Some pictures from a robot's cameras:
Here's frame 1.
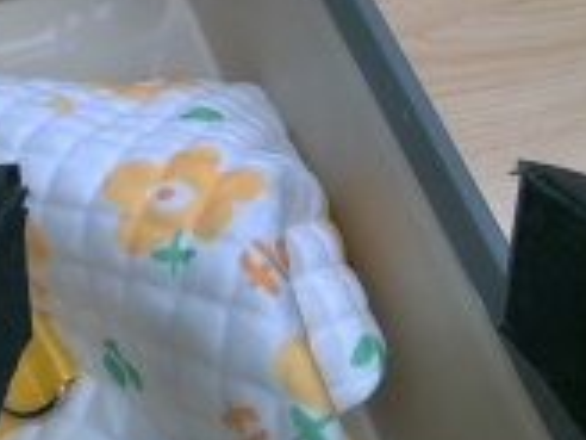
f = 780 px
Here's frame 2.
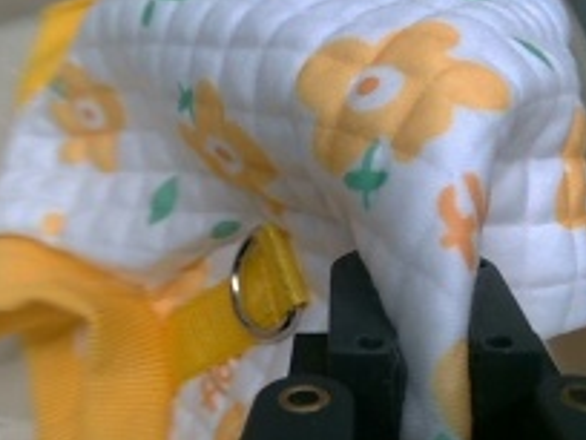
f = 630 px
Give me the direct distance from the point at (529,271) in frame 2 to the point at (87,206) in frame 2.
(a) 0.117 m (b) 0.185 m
a
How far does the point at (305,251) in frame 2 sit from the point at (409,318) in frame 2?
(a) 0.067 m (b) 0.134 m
a
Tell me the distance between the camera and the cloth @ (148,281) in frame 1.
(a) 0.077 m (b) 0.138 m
b
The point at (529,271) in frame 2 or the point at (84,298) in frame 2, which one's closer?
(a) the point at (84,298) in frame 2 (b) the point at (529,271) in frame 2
b
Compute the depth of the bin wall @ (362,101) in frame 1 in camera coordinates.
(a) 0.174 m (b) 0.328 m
a
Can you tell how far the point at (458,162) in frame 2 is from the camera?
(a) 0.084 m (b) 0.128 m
a
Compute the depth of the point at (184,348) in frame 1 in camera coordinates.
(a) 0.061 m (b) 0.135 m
b
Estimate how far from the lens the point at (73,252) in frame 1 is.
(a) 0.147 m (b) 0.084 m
a
